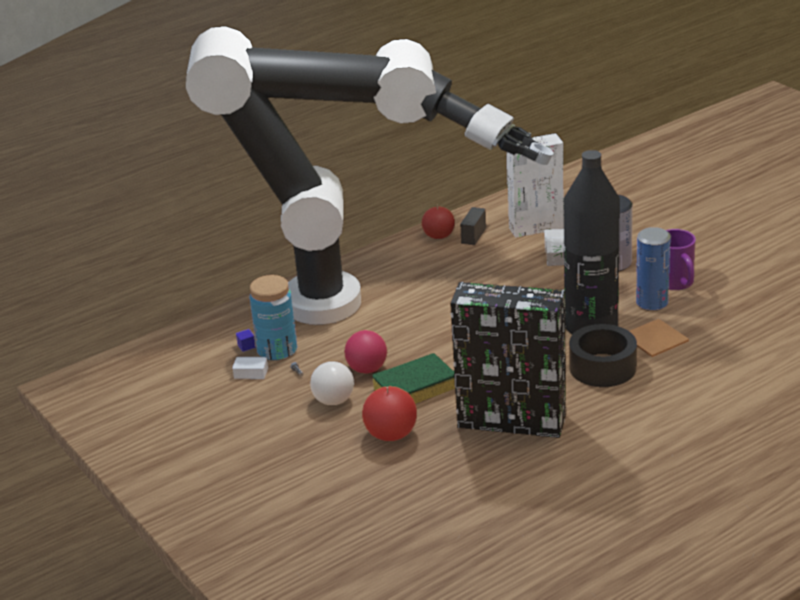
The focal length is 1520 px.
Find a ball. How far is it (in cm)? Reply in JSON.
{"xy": [365, 351], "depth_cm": 237.2}
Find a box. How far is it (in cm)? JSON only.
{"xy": [536, 191], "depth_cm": 271.1}
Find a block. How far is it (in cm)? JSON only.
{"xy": [473, 226], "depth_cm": 271.5}
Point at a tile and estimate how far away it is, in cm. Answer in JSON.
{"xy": [657, 337], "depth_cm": 243.9}
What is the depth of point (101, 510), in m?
3.240
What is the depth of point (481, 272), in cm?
265.5
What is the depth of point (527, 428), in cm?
224.5
